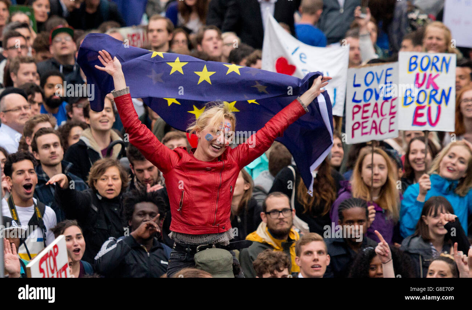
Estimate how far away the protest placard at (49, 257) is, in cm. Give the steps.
Edges: (26, 265), (68, 265)
True size ≈ 24.2 cm
Size in the image = 68 − 26 = 42 px
Focal length ≈ 730 px
Depth = focal length × true size / size in the image = 730 × 24.2 / 42 = 420.6 cm
